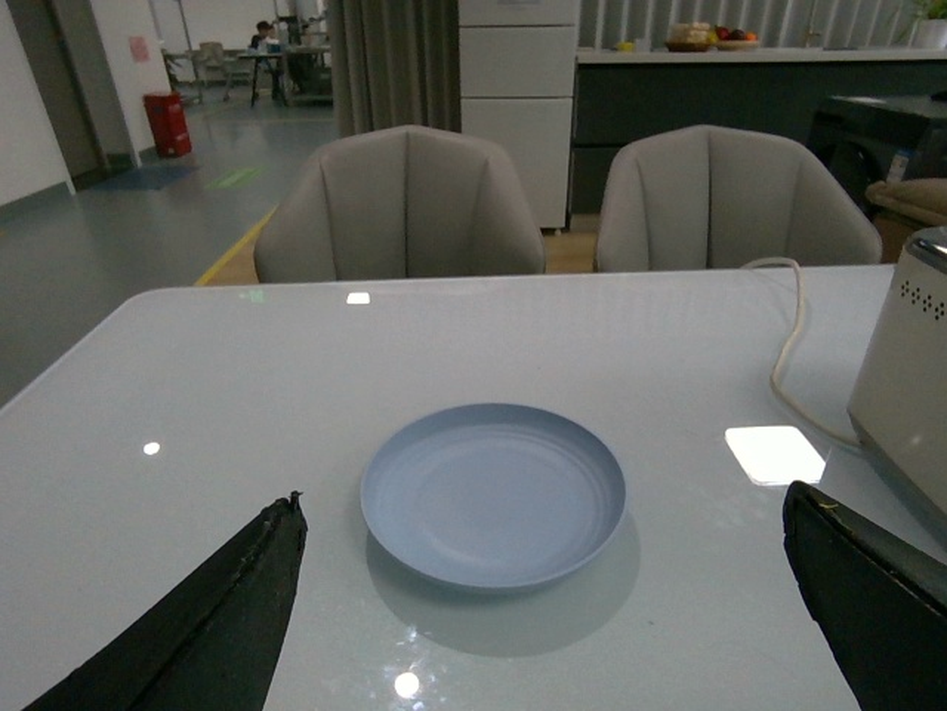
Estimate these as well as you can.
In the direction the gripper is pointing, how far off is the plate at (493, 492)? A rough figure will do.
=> 28 centimeters.
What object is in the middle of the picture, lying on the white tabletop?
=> It is a round, light blue plate.
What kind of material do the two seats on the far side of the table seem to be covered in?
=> They seem to be covered in grey fabric.
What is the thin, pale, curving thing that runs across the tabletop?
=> A white power cord
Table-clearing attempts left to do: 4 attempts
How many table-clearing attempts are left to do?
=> There are 4 attempts left to do.
